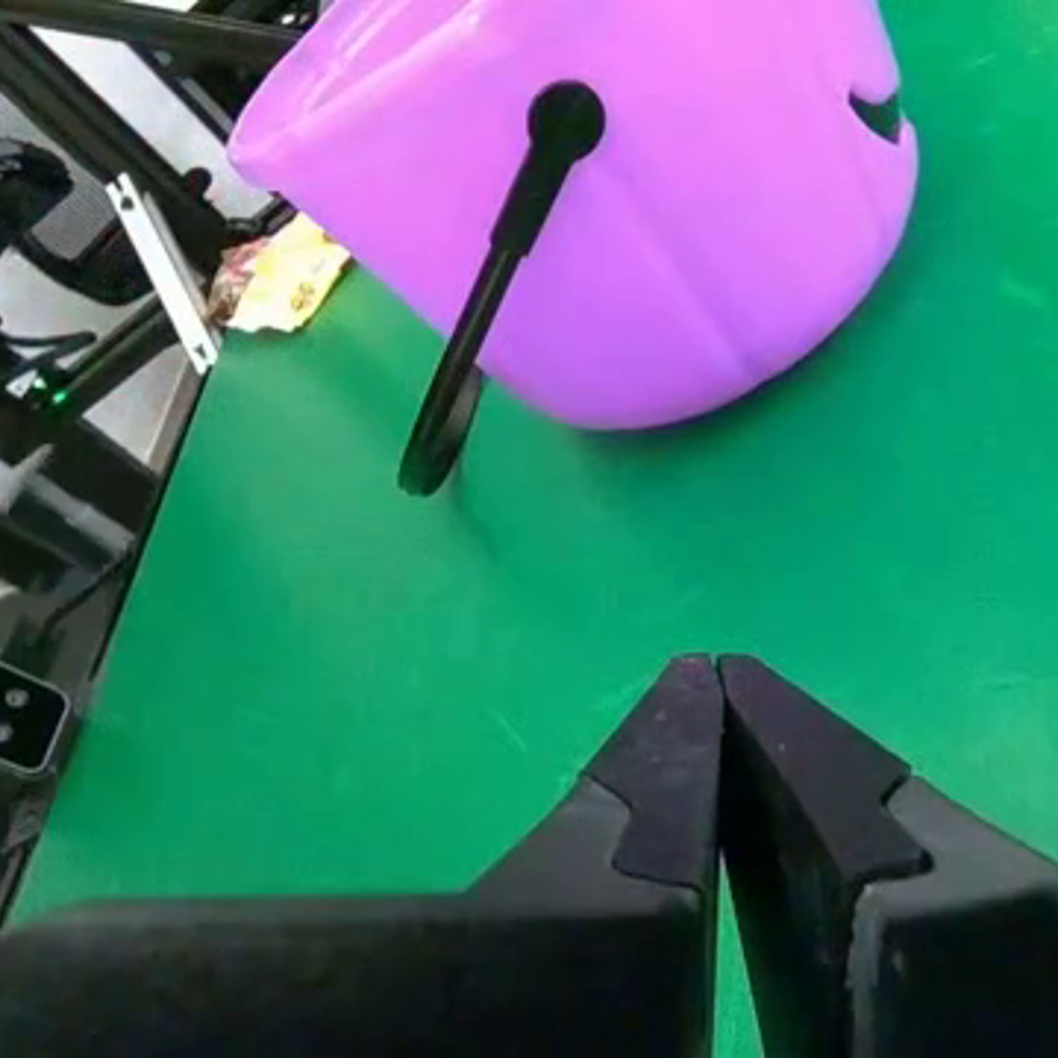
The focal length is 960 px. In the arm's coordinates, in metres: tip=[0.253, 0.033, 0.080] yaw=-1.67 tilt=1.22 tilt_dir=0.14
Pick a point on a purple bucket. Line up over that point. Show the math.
Purple bucket: pixel (721, 236)
Spot straight below the gripper: (996, 956)
Gap right in the picture ≈ -0.005 m
Gap up in the picture ≈ 0.153 m
Picture right, in the arm's axes = (cos(yaw), sin(yaw)) = (cos(-1.67), sin(-1.67)) = (-0.099, -0.995)
Picture up, in the arm's axes = (-sin(yaw), cos(yaw)) = (0.995, -0.099)
Move = gap right · picture right + gap up · picture up = -0.005 · (-0.099, -0.995) + 0.153 · (0.995, -0.099) = (0.153, -0.010) m
Goal = tip + move = (0.253, 0.033) + (0.153, -0.010) = (0.406, 0.023) m
Length of the move = √(0.153² + (-0.010)²) = 0.153 m
Lined up before the move (within 0.02 m)? 0.153 ≥ 0.02, so no
